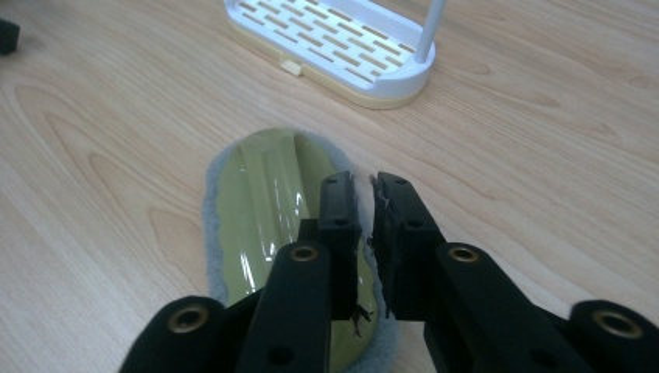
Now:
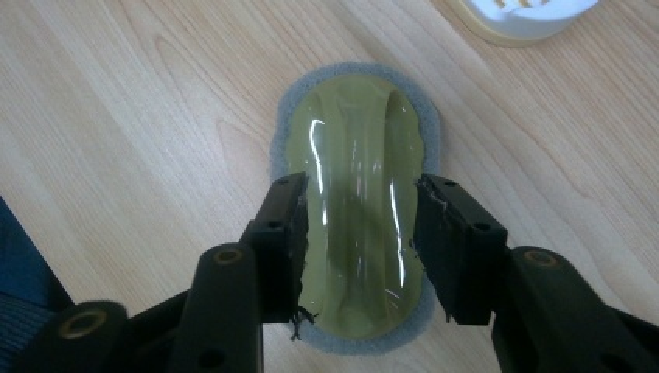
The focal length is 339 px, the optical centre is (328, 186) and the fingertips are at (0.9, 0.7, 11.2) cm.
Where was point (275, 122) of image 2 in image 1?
[205, 188]
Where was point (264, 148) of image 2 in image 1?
[198, 223]
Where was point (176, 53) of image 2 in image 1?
[110, 164]
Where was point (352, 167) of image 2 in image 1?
[277, 204]
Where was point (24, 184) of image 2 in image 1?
out of view
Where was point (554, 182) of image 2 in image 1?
[464, 194]
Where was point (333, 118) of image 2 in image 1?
[253, 163]
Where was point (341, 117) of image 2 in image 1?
[259, 161]
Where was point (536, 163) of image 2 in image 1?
[444, 183]
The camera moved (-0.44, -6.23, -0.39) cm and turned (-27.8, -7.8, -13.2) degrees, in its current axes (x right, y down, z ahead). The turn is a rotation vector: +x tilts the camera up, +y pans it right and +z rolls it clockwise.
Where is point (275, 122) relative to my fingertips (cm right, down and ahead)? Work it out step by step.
Match in image 1: (205, 188)
Lens distortion: small
Without the rotation = (205, 188) rotated by (27.8, 7.8, 13.2) degrees = (265, -13)
Disparity in y = -13 - 122 = -135 px
Pixels from centre = -13 - 186 = -199 px
Depth = (focal length * move down - pixels from centre * move ahead) / disparity = (339 * (-6.23) - (-199) * (-0.39)) / (-135) = (-2111.97 - 77.61) / (-135) = -2189.58 / (-135) = 16.2 cm
Right of the camera = (x - centre x) * depth / focal length = (275 - 328) * 16.2 / 339 = -2.5 cm
Down from the camera = (y - centre y) * depth / focal length = (122 - 186) * 16.2 / 339 = -3.1 cm
Offset = (right, down, depth) - fingertips = (-2.5, -3.1, 16.2) - (0.9, 0.7, 11.2) = (-3.4, -3.8, 5.0) cm
Would the fingertips close on that exact spot? no
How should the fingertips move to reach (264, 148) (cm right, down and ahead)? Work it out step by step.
Match in image 1: (198, 223)
Lens distortion: small
Without the rotation = (198, 223) rotated by (27.8, 7.8, 13.2) degrees = (255, 27)
Disparity in y = 27 - 148 = -121 px
Pixels from centre = 27 - 186 = -159 px
Depth = (focal length * move down - pixels from centre * move ahead) / disparity = (339 * (-6.23) - (-159) * (-0.39)) / (-121) = (-2111.97 - 62.01) / (-121) = -2173.98 / (-121) = 18.0 cm
Right of the camera = (x - centre x) * depth / focal length = (264 - 328) * 18.0 / 339 = -3.4 cm
Down from the camera = (y - centre y) * depth / focal length = (148 - 186) * 18.0 / 339 = -2.0 cm
Offset = (right, down, depth) - fingertips = (-3.4, -2.0, 18.0) - (0.9, 0.7, 11.2) = (-4.3, -2.7, 6.8) cm
Would the fingertips close on that exact spot? no
